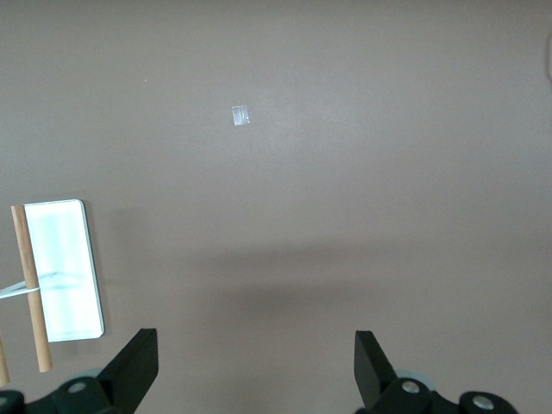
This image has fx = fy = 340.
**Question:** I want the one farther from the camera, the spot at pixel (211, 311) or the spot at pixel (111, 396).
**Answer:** the spot at pixel (211, 311)

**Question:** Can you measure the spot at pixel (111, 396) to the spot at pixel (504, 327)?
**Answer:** 0.638 m

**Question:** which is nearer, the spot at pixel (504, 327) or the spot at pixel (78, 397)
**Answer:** the spot at pixel (78, 397)

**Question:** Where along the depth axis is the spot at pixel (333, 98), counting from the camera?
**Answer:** 0.529 m

